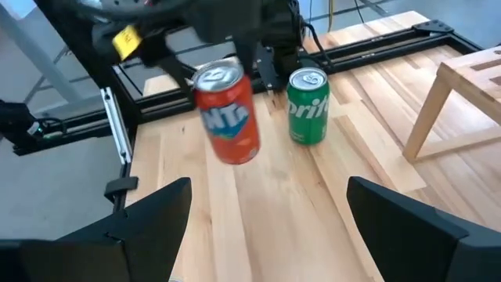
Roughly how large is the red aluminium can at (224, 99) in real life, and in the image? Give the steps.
Real size ~ 13.2 cm
Edges: (215, 61), (241, 163)
Apparent size = sqrt((241 - 215)**2 + (163 - 61)**2) = 105 px
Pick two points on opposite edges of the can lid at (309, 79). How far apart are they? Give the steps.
Real size ~ 5.4 cm
Edges: (290, 79), (326, 79)
Apparent size = 326 - 290 = 36 px
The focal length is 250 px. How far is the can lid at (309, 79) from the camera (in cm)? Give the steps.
Depth = focal length * real size / apparent size = 250 * 5.4 / 36 = 37.5 cm
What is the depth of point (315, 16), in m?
2.58
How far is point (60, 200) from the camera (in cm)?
159.2
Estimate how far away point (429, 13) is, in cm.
203.2
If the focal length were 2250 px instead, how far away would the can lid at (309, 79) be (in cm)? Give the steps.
Depth = focal length * real size / apparent size = 2250 * 5.4 / 36 = 337.5 cm
